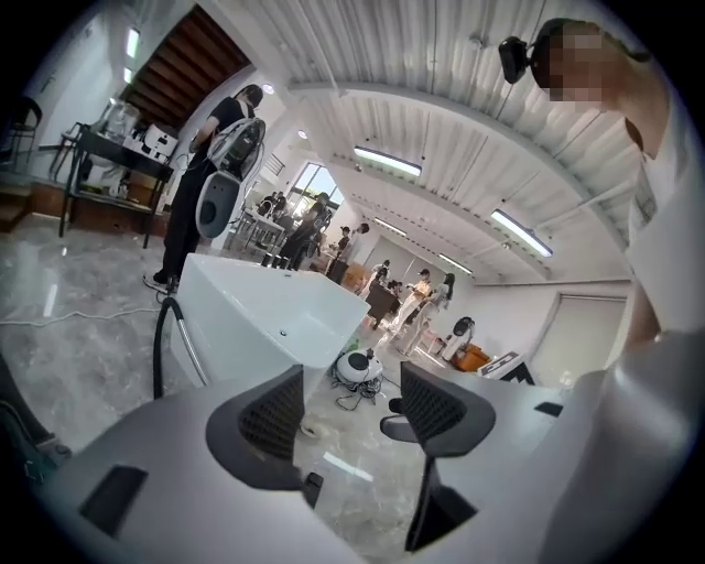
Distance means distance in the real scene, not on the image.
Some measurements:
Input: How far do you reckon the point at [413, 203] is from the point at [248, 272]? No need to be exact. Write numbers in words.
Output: three hundred eighty-four centimetres
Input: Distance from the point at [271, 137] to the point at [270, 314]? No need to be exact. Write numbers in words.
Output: two hundred seventy centimetres
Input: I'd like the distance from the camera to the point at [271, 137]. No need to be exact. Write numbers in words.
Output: one hundred ninety-four centimetres
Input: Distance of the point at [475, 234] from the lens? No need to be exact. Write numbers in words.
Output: three hundred eight centimetres
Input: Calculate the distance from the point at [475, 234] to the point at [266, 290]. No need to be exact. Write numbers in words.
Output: four hundred two centimetres
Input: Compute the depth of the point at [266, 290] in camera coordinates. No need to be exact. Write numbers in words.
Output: one hundred three centimetres
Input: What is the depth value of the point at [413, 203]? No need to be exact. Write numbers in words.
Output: three hundred fifty-four centimetres
